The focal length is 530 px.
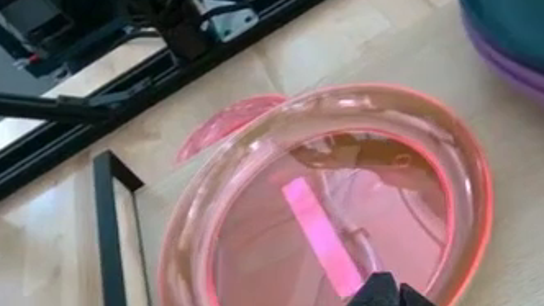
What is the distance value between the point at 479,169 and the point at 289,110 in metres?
0.108

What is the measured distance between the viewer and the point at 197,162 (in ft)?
1.070

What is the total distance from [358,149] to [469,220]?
0.235 feet

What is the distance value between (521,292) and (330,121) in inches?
4.89

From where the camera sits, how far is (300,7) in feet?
2.135

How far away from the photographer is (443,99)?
10.51 inches

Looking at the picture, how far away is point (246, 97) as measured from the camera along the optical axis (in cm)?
59.8

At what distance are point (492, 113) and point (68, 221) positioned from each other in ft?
1.620

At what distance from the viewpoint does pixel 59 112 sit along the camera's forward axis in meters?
0.649

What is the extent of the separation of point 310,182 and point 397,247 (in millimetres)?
60

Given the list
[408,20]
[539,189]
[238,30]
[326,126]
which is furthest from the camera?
[238,30]

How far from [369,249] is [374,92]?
8.2cm

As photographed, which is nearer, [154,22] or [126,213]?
[126,213]

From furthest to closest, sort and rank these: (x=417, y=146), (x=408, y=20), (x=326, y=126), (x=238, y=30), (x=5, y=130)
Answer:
(x=5, y=130)
(x=238, y=30)
(x=408, y=20)
(x=326, y=126)
(x=417, y=146)

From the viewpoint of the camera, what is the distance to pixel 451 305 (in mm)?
175

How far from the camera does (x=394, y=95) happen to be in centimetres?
25.4

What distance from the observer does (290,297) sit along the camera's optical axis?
0.733 ft

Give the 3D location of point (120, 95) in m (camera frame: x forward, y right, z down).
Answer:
(0.668, -0.178, -0.067)

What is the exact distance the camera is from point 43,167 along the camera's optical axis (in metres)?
0.684

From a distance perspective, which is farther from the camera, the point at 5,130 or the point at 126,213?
the point at 5,130

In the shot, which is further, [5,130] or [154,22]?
[5,130]

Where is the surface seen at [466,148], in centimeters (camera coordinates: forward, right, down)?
(21.7, 8.2, -0.2)

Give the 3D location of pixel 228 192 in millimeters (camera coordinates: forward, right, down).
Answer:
(271, -21, 20)
